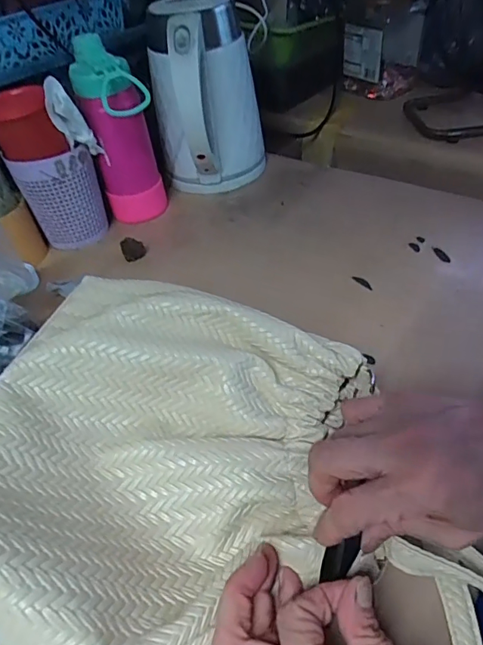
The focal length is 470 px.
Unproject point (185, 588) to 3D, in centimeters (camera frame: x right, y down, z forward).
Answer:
(-3.3, 15.6, 27.2)

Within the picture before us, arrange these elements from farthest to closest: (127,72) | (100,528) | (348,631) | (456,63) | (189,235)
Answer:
(456,63)
(189,235)
(127,72)
(100,528)
(348,631)

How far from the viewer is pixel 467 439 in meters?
0.232

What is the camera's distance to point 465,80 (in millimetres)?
908

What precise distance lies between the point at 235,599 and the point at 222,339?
0.586ft

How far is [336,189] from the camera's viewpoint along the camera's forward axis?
0.660 meters

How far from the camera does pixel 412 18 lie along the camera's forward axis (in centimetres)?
84.9

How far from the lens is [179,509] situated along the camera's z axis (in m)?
0.305

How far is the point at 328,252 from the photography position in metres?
0.554

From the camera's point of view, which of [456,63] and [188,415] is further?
[456,63]

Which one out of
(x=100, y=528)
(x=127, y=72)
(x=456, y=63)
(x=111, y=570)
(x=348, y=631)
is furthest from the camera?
(x=456, y=63)

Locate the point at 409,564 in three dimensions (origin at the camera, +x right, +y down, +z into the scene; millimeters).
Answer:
(98, 140, 267)

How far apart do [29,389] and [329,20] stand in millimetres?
905

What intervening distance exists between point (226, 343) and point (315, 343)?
0.221 ft

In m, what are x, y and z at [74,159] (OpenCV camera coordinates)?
(-0.190, -0.185, 0.554)

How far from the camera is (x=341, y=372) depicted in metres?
0.345

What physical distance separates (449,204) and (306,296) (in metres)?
0.249

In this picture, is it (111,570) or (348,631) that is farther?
(111,570)

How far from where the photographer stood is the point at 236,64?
0.616 meters

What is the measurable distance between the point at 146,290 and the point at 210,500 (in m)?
0.179

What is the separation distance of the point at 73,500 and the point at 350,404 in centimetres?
17.9

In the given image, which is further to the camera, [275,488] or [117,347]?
[117,347]

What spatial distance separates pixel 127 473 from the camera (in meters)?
0.315
